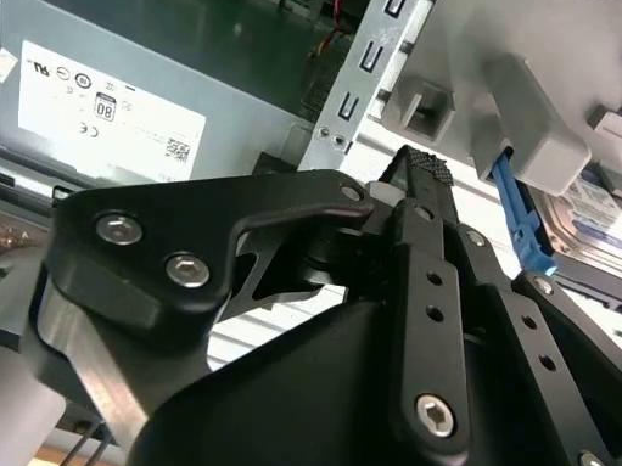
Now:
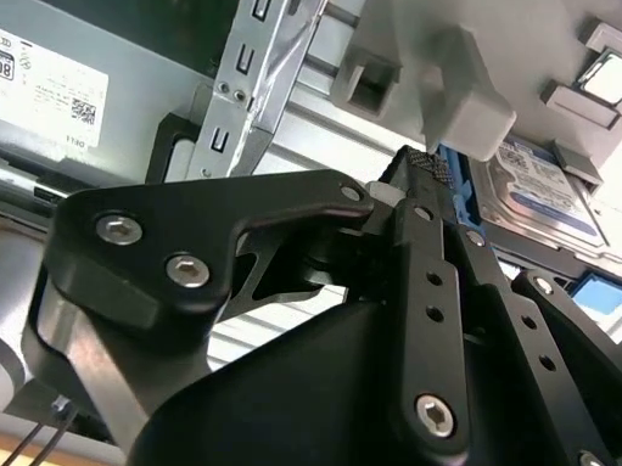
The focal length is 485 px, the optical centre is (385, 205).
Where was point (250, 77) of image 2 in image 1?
[351, 122]
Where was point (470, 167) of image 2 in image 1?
[531, 195]
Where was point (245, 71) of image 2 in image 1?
[347, 117]
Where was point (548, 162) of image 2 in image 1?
[595, 185]
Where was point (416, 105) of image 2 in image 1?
[466, 129]
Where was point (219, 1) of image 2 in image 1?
[288, 34]
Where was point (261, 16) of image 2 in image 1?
[368, 67]
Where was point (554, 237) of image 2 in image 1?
[618, 266]
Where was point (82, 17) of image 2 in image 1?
[185, 63]
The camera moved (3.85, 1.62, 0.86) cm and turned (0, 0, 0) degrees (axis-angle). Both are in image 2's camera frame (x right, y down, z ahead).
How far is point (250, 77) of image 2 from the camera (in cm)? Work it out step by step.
Same point in image 1: (351, 122)
Lens distortion: small
Without the rotation = (351, 122) rotated by (0, 0, 0) degrees = (351, 122)
Shift in x = 351 - 250 = 101 px
Pixels from centre = 351 - 385 = -34 px
Depth = (focal length * move right - pixels from centre * move ahead) / shift = (485 * 3.85 - (-34) * 0.86) / 101 = (1867.25 - (-29.24)) / 101 = 1896.49 / 101 = 18.8 cm
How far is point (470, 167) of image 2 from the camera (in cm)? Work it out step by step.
Same point in image 1: (531, 195)
Lens distortion: small
Without the rotation = (531, 195) rotated by (0, 0, 0) degrees = (531, 195)
Shift in x = 531 - 470 = 61 px
Pixels from centre = 531 - 385 = 146 px
Depth = (focal length * move right - pixels from centre * move ahead) / shift = (485 * 3.85 - 146 * 0.86) / 61 = (1867.25 - 125.56) / 61 = 1741.69 / 61 = 28.6 cm
